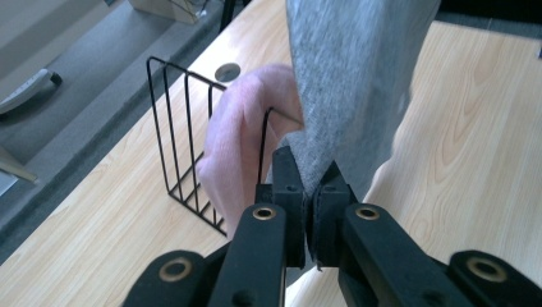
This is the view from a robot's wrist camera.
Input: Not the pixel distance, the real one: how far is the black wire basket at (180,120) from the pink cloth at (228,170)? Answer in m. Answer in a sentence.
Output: Taking depth into account, the black wire basket at (180,120) and the pink cloth at (228,170) are 0.289 m apart.
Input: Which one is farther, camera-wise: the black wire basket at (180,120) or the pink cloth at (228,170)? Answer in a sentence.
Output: Looking at the black wire basket at (180,120) and the pink cloth at (228,170), the one further back is the black wire basket.
